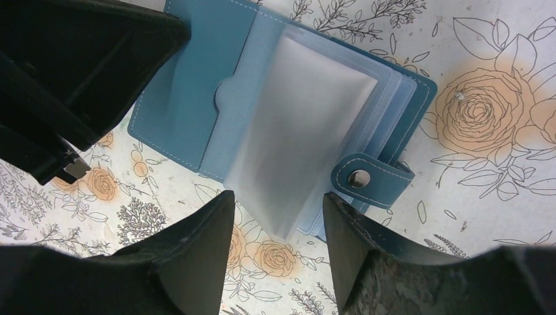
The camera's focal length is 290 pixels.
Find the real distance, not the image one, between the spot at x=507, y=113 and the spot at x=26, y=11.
8.0 inches
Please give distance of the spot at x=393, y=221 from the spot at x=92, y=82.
Just about 6.6 inches.
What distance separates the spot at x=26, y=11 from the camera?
It's 4.3 inches away.
